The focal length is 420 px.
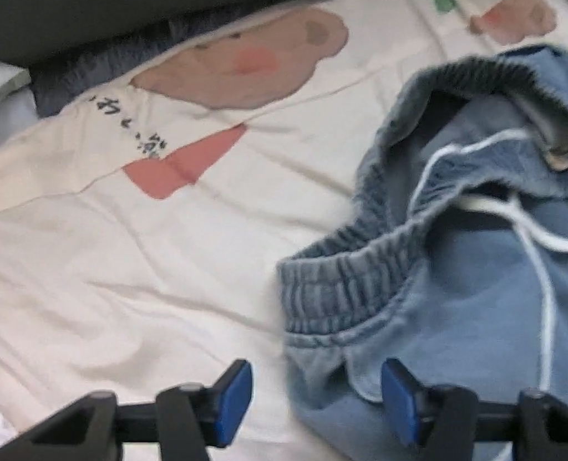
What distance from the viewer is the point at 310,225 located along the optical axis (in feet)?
0.78

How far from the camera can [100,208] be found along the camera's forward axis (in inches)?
8.90

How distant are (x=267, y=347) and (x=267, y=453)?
5.4cm

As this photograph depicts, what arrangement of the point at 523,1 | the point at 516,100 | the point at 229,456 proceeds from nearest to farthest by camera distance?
1. the point at 229,456
2. the point at 516,100
3. the point at 523,1

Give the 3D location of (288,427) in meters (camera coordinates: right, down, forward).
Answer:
(0.001, 0.097, 0.187)

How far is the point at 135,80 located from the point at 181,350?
20.0 centimetres

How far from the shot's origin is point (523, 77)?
20.6cm

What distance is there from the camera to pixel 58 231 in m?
0.21

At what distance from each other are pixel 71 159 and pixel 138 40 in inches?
5.12

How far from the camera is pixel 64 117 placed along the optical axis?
24.6 cm

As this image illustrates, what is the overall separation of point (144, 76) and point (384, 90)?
0.18 metres

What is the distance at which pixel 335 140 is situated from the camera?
270 millimetres

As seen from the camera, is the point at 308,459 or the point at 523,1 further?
the point at 523,1

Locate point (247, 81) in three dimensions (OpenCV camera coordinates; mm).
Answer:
(-28, -109, 287)

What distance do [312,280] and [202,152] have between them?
116 mm

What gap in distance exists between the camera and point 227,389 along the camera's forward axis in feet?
0.33

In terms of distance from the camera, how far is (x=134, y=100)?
0.867ft

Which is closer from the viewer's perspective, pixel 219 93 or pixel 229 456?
pixel 229 456

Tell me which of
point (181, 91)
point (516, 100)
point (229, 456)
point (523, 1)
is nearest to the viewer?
point (229, 456)

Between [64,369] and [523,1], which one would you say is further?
[523,1]

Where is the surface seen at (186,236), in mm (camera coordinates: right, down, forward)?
(-55, 3, 227)

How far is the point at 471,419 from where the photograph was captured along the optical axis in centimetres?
6.9

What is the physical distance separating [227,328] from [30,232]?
128mm
